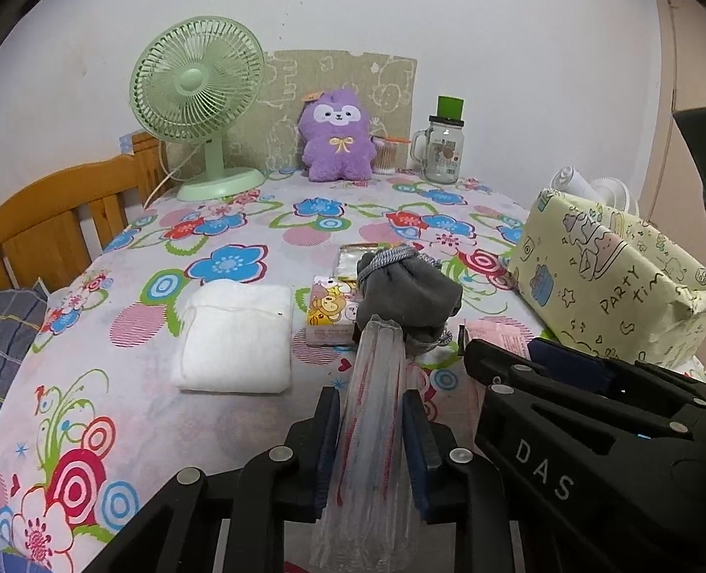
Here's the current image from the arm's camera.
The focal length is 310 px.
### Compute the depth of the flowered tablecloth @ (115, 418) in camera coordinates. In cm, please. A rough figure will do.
Estimated at 13 cm.

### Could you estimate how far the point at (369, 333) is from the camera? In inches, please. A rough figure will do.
The point at (369, 333) sits about 5 in away.

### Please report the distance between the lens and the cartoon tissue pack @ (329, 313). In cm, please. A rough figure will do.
The camera is 19 cm from the cartoon tissue pack @ (329, 313).

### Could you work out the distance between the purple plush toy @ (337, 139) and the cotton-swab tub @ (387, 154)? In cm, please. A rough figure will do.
About 13 cm.

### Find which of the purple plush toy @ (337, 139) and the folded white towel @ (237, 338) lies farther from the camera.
That's the purple plush toy.

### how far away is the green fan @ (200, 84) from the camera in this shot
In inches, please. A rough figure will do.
Maybe 13 in.

